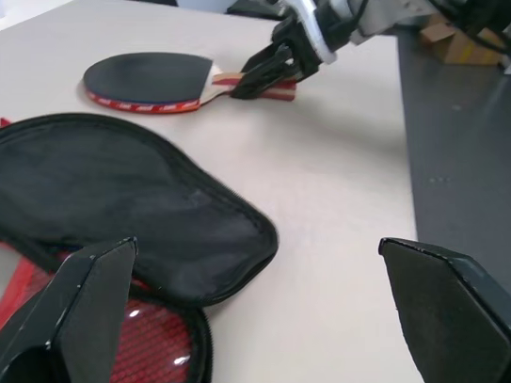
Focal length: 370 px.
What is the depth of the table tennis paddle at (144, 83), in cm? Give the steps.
Physical span ≈ 18.5 cm
Edges: (84, 83), (237, 83)
Span in pixels = 237 − 84 = 153 px
Depth = focal length × physical span / span in pixels = 370 × 18.5 / 153 = 44.7 cm
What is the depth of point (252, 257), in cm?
25.4
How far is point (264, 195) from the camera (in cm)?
31.4
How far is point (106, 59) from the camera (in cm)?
49.2
